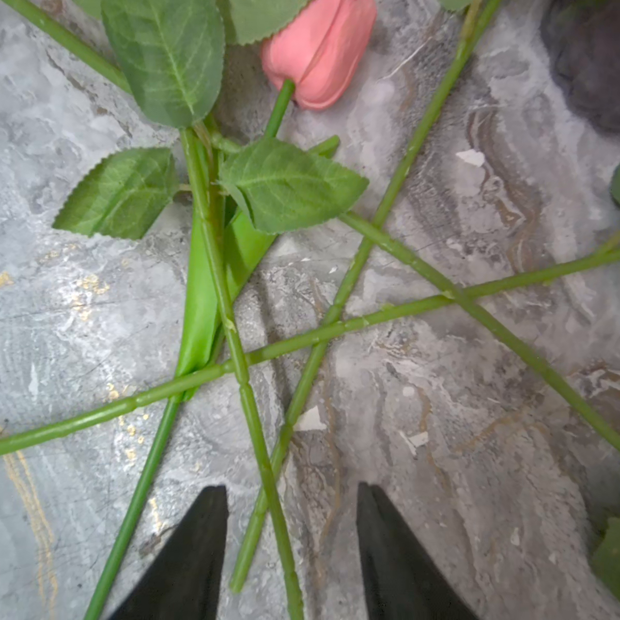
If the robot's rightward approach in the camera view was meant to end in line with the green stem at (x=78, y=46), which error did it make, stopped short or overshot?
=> overshot
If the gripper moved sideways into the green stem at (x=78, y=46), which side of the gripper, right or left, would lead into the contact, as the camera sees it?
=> left
